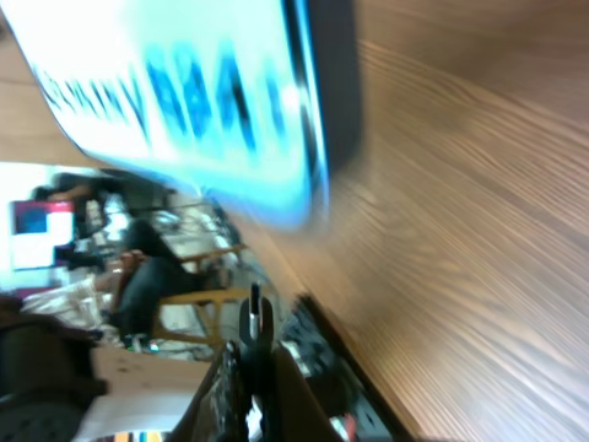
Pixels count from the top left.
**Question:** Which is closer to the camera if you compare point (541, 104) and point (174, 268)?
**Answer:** point (541, 104)

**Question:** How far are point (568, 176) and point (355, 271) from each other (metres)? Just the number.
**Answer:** 0.266

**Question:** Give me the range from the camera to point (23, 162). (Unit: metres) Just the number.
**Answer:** 0.633

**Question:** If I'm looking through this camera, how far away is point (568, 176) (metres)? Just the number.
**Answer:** 0.329

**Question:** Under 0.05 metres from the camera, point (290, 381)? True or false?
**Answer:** false

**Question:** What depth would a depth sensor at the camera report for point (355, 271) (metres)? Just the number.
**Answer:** 0.532

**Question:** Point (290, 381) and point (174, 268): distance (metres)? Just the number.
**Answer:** 1.589

